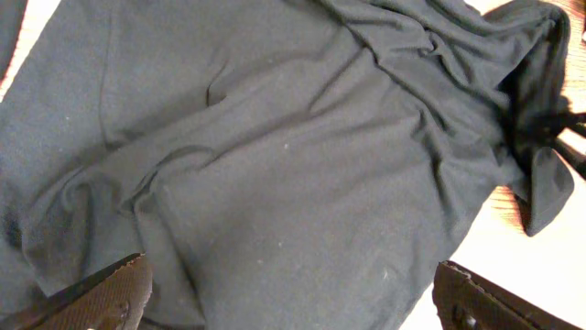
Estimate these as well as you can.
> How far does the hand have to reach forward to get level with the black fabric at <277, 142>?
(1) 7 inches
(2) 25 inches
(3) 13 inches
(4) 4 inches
(1)
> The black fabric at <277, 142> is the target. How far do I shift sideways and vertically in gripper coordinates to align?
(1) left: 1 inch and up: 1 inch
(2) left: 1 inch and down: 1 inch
(2)
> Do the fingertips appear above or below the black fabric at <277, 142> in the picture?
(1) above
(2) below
(2)
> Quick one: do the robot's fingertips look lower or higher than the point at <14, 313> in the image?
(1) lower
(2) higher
(2)
